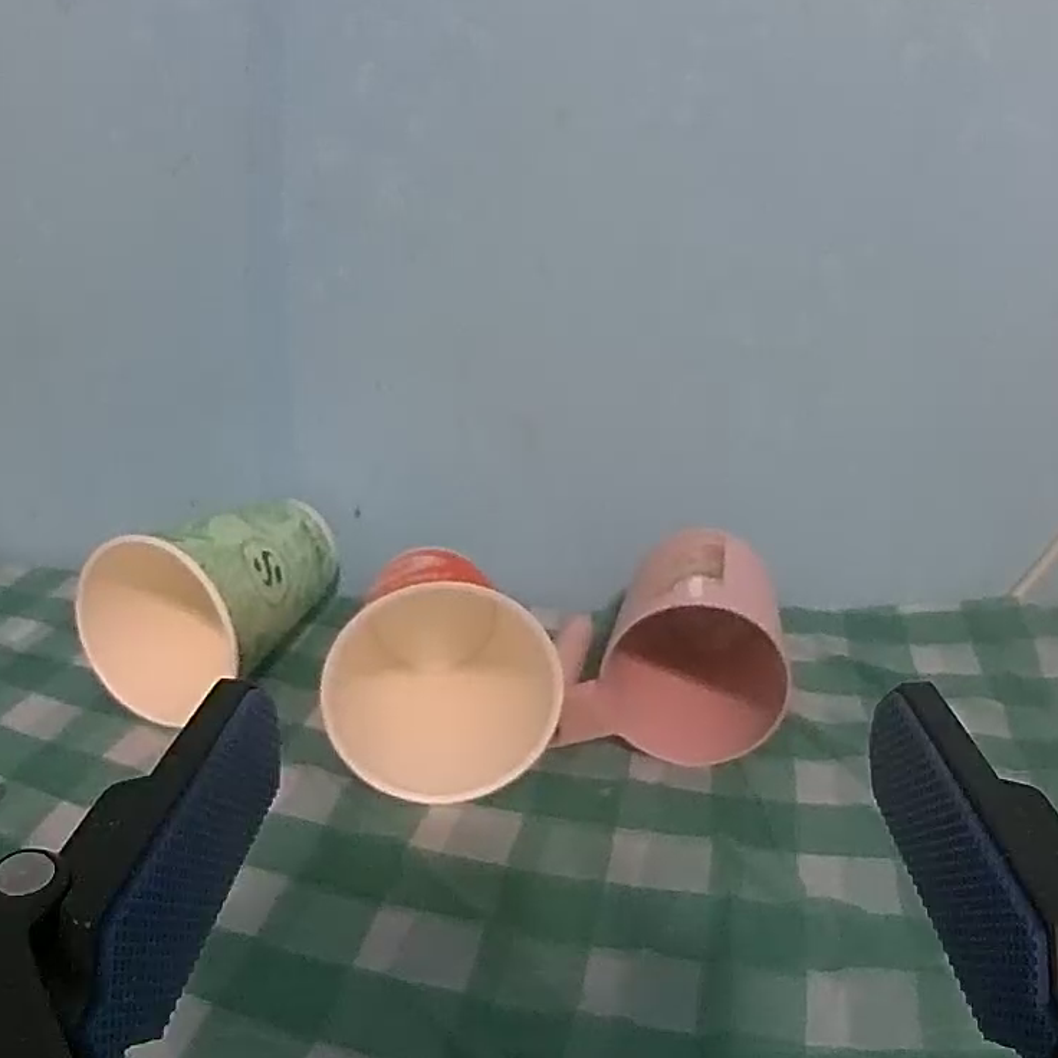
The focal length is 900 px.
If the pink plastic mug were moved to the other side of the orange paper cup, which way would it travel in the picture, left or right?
left
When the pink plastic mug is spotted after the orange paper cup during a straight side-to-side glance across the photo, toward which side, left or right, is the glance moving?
right
